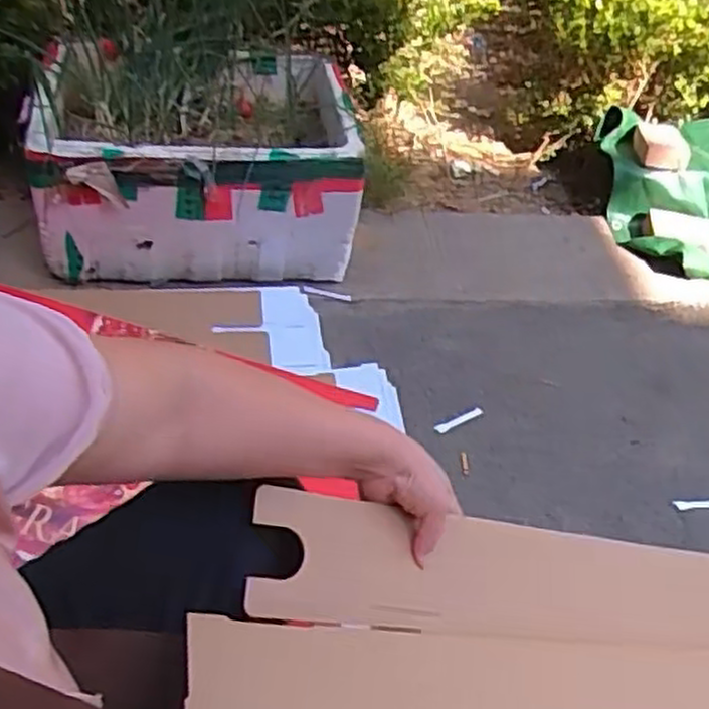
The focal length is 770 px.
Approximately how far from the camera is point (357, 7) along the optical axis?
155.1 cm

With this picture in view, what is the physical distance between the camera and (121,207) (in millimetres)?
1354

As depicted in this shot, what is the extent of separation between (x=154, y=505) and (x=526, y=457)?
0.82 metres

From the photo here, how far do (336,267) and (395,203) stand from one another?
0.31 metres

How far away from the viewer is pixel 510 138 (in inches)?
84.75

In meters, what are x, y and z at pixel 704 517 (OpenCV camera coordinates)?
(0.580, 0.270, 1.272)

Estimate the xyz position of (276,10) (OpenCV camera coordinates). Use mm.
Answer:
(-172, -752, 1669)

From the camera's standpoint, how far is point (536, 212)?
72.78 inches

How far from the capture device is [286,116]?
162.4 cm

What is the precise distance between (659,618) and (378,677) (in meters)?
0.36

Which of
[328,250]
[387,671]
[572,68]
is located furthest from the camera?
[572,68]

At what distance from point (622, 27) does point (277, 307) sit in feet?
3.28

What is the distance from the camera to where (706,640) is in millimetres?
836

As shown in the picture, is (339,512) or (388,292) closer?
(339,512)

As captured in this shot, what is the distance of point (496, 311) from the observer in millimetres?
1591

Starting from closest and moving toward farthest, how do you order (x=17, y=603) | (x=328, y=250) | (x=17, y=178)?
1. (x=17, y=603)
2. (x=328, y=250)
3. (x=17, y=178)

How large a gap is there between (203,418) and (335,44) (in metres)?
1.45

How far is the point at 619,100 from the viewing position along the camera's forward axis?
1942mm

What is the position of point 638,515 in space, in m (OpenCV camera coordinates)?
(0.467, 0.265, 1.266)

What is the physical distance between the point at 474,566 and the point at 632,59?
151.9 centimetres

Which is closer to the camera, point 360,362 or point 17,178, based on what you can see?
point 360,362

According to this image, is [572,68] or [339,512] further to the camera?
[572,68]

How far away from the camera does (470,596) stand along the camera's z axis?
27.47 inches
